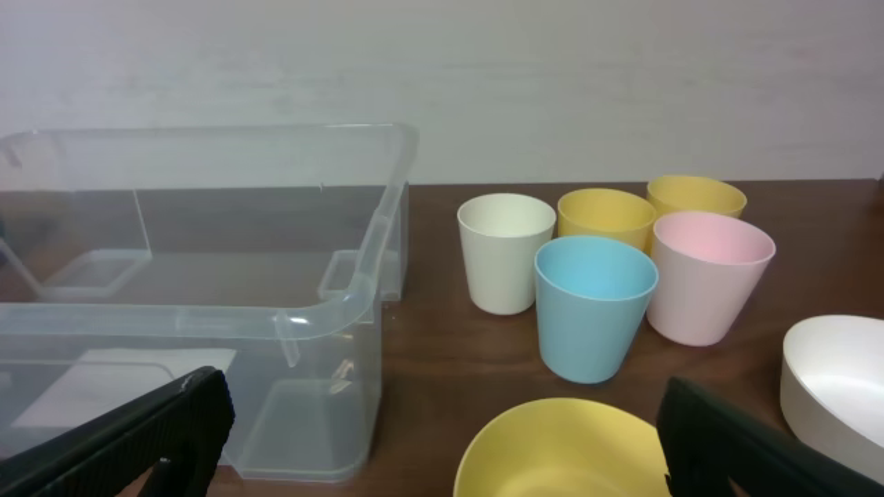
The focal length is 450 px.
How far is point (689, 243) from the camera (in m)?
0.34
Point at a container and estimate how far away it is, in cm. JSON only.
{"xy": [203, 247], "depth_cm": 46.3}
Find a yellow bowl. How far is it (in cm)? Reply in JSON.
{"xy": [567, 447], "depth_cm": 24.8}
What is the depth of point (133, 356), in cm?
19.4
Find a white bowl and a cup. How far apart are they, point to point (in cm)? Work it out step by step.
White bowl: at (833, 344), depth: about 29.0 cm
Cup: at (597, 274), depth: about 32.0 cm
Difference across the image: about 15.1 cm
Depth difference = 32.0 - 29.0 = 3.0 cm
Straight-line distance = sqrt(difference across the image^2 + depth difference^2) = sqrt(15.1^2 + 3.0^2) = 15.4 cm
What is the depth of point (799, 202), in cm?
53.5
